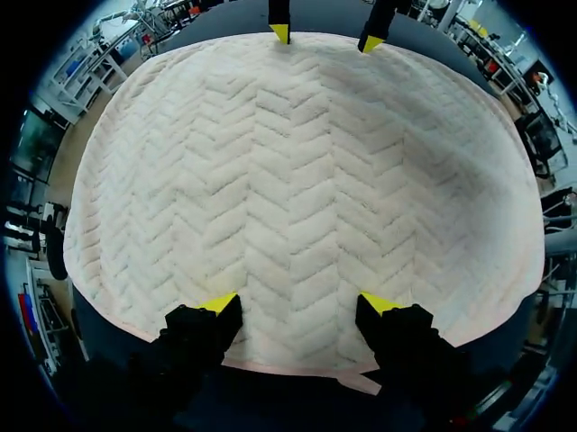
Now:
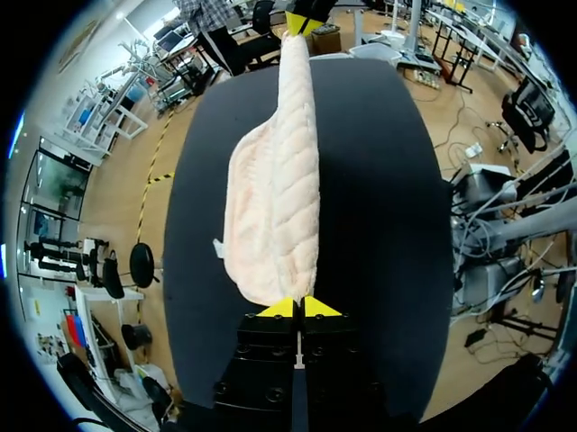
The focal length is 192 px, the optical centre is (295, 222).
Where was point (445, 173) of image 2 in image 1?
hidden
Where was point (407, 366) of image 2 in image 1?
out of view
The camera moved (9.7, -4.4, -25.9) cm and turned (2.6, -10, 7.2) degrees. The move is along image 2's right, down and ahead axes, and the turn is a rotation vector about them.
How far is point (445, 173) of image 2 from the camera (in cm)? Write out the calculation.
Match in image 1: hidden, so can't triangulate
Depth: about 93.9 cm
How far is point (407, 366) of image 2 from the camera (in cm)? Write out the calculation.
Match in image 1: out of view, so can't triangulate
Depth: about 25.2 cm
